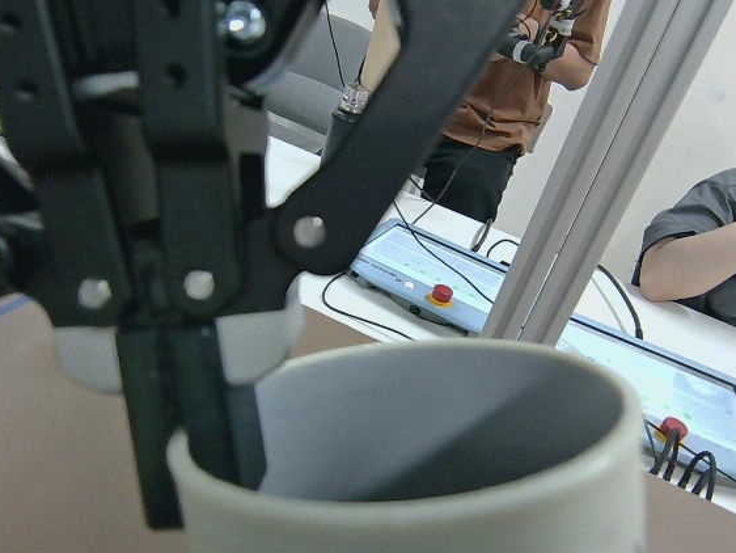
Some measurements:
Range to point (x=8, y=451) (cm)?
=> 40.3 centimeters
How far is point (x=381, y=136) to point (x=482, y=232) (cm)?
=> 111.2 centimeters
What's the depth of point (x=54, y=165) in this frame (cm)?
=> 9.8 centimeters
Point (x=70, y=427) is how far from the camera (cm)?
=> 43.2 centimeters
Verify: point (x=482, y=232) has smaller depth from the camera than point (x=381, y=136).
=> no
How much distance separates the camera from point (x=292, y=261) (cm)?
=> 10.2 centimeters
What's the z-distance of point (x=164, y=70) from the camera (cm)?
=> 9.1 centimeters
